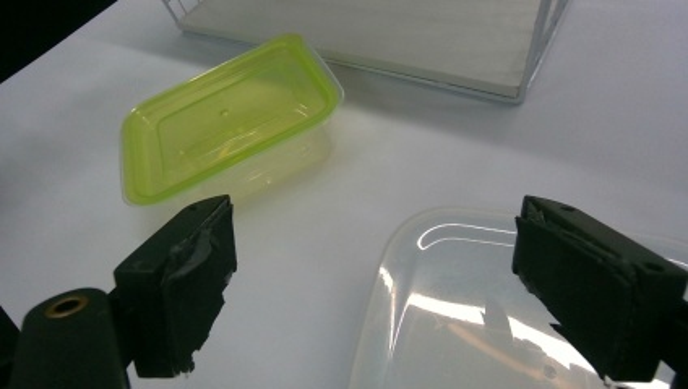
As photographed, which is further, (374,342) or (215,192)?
(215,192)

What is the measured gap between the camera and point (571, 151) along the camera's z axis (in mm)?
228

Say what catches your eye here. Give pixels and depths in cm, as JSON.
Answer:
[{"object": "green tray", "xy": [227, 119], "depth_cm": 29.7}]

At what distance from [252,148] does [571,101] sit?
22.4 centimetres

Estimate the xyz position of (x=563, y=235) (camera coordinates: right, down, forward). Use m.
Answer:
(0.049, 0.009, 0.077)

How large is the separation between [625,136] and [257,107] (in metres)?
0.27

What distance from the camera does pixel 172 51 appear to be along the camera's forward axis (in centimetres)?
41.1

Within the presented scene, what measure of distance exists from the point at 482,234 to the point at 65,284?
29.5 centimetres

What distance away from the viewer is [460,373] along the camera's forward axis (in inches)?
6.83

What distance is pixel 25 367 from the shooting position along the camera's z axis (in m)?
0.05

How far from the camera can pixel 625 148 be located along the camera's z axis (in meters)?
0.22

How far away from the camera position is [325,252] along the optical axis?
22.8 centimetres

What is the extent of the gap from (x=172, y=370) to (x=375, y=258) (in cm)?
16.0

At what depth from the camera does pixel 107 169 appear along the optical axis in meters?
0.32

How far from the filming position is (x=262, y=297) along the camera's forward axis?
219 millimetres

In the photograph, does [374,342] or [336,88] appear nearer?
[374,342]

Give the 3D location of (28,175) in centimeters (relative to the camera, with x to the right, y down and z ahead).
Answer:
(-30.3, -1.8, 33.7)

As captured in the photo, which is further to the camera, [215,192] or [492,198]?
[215,192]
